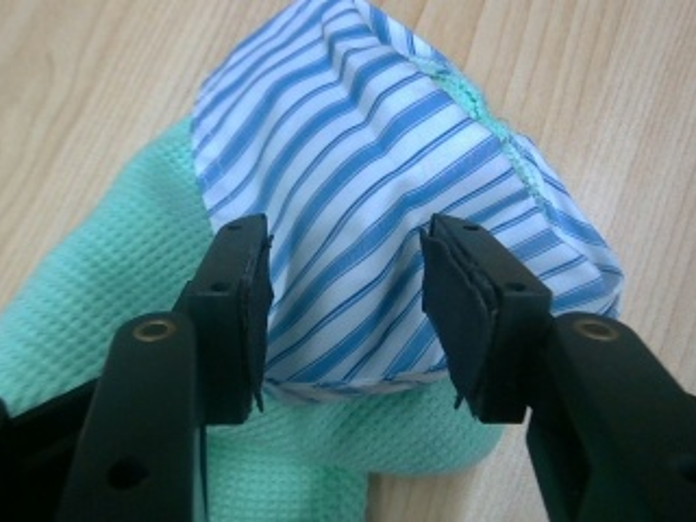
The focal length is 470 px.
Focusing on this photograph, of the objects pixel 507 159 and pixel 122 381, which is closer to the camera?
pixel 122 381

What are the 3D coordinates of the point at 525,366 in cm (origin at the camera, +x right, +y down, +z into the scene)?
(2.8, 1.7, 7.6)

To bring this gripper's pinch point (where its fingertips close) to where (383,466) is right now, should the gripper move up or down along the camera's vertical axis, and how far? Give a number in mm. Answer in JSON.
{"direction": "down", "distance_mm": 48}

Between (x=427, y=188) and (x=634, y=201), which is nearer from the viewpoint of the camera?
(x=427, y=188)

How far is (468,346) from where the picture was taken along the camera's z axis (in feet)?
0.265

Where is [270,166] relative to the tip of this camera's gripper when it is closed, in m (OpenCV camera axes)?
(-0.022, -0.027, 0.009)

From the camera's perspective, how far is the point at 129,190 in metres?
0.117

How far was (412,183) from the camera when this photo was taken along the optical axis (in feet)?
0.352

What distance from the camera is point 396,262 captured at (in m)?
0.109

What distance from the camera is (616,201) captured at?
147 mm

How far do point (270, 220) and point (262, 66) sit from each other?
4.6 centimetres

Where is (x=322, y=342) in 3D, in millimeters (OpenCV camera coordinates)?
(-6, 18, 102)

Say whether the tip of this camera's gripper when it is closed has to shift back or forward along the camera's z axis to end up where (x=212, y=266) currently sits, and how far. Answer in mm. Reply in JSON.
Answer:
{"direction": "back", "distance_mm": 31}

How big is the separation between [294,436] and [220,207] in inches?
2.44

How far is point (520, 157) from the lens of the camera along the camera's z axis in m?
0.123

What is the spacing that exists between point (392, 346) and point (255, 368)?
0.038 meters

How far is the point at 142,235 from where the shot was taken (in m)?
0.110

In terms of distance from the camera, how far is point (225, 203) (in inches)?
4.97

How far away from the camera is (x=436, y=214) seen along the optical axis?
0.364 ft

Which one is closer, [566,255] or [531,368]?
[531,368]

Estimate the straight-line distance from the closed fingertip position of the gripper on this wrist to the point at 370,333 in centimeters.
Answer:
1.6

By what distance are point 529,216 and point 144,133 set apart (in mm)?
127

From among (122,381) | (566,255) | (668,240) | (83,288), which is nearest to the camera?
(122,381)

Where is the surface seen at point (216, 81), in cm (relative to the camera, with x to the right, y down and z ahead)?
(-3.9, -5.4, 13.8)

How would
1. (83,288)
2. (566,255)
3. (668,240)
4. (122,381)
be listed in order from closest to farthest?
(122,381)
(83,288)
(566,255)
(668,240)

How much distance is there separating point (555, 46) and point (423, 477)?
5.54 inches

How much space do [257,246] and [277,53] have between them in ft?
0.232
